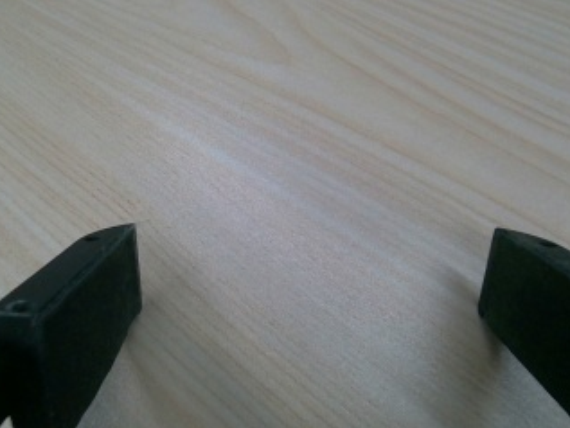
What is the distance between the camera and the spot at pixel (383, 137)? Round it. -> Roughly 13 cm.
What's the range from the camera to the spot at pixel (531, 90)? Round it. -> Roughly 14 cm.
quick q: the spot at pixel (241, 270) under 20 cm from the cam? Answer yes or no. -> Yes.
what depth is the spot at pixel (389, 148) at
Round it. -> Roughly 13 cm.
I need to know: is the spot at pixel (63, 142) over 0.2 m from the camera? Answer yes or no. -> No.
